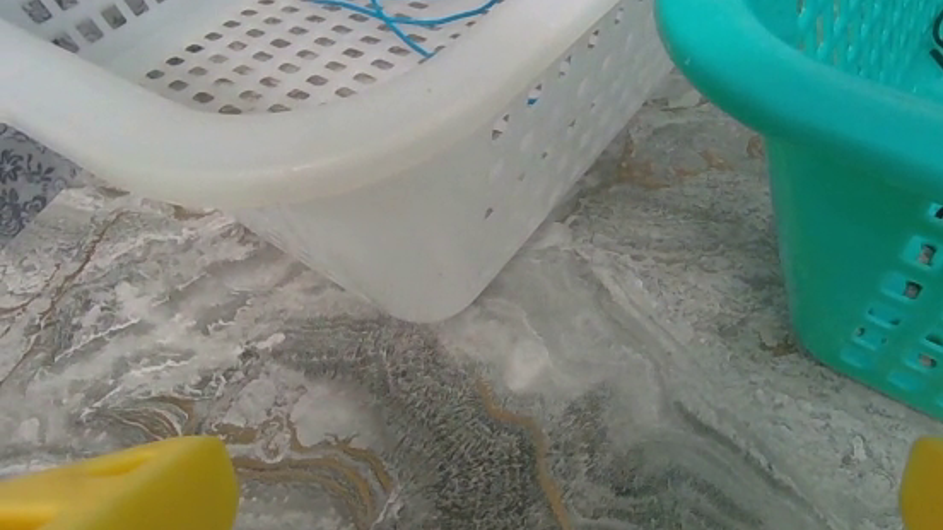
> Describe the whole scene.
Two plastic baskets with holes in them, one white and one teal green, sit on a grey surface with swirling brown and white veins. A thin blue cord lies in the white one. Yellow gripper fingertips show at the lower left and right edges.
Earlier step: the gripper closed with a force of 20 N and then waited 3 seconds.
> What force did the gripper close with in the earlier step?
The gripper closed with a force of 20 N.
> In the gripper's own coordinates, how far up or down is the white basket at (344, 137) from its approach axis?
1.8 inches up
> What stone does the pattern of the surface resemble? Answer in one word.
Marble
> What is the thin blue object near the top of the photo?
It looks like a thin blue cord or cable.
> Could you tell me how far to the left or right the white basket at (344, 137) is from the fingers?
1.1 inches to the left
